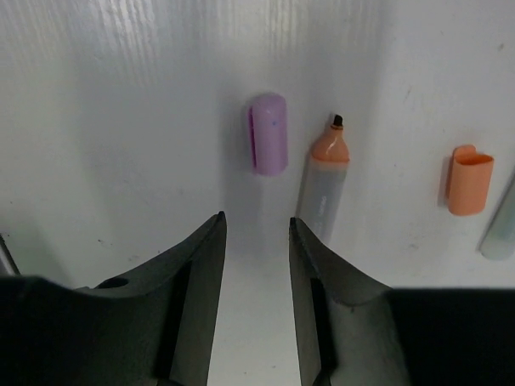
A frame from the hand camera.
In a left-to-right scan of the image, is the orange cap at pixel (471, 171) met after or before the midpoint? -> after
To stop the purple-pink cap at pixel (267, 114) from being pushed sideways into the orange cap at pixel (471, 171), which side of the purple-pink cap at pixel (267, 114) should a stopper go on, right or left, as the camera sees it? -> right
